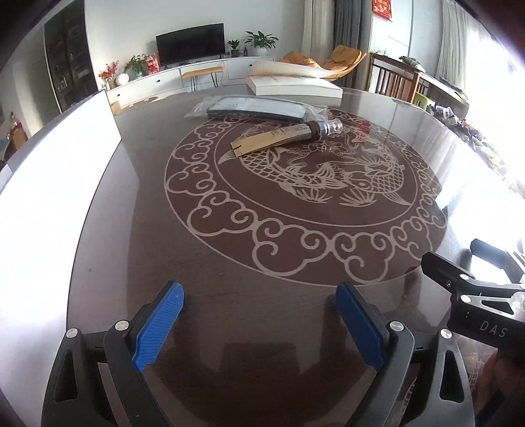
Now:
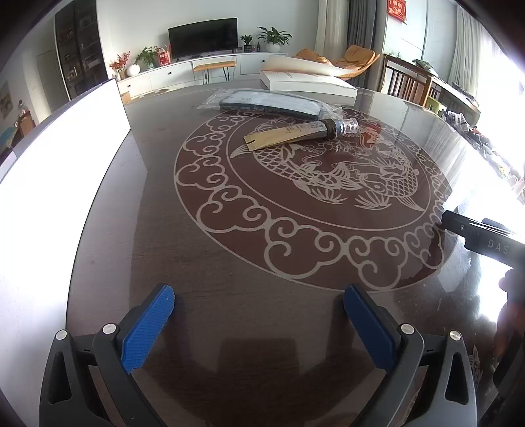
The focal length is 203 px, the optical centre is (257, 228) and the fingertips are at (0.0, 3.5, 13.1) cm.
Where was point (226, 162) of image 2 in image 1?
[214, 168]
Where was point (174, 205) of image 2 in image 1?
[166, 212]
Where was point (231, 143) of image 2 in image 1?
[218, 149]
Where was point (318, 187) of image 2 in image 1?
[303, 188]
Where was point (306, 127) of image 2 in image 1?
[290, 131]
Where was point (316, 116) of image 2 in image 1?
[301, 119]
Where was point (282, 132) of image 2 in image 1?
[267, 136]
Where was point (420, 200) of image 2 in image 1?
[406, 195]
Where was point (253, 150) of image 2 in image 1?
[240, 155]
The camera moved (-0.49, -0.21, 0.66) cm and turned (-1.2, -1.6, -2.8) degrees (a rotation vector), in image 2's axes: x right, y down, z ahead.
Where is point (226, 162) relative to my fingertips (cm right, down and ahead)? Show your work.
Match in image 1: (214, 168)
Lens distortion: small
Corrected for the turn = (214, 168) rotated by (1.2, 1.6, 2.8) degrees = (223, 162)
Shift in x = 223 - 226 = -3 px, too small to triangulate
Depth ≈ 19.1 cm
Right of the camera ≈ -3.0 cm
Down from the camera ≈ -6.4 cm
From the fingertips = (right, down, depth) - fingertips = (-3.0, -6.4, 19.1) - (0.0, 3.5, 13.1) = (-3.0, -9.9, 6.0) cm
Between the fingers? no
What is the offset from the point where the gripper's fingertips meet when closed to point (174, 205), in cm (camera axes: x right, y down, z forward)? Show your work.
Match in image 1: (166, 212)
Lens distortion: small
Corrected for the turn = (166, 212) rotated by (1.2, 1.6, 2.8) degrees = (174, 204)
Shift in y = 204 - 205 = -1 px, too small to triangulate
Depth ≈ 15.8 cm
Right of the camera ≈ -6.9 cm
Down from the camera ≈ -1.9 cm
From the fingertips = (right, down, depth) - fingertips = (-6.9, -1.9, 15.8) - (0.0, 3.5, 13.1) = (-6.9, -5.4, 2.7) cm
Between the fingers? no
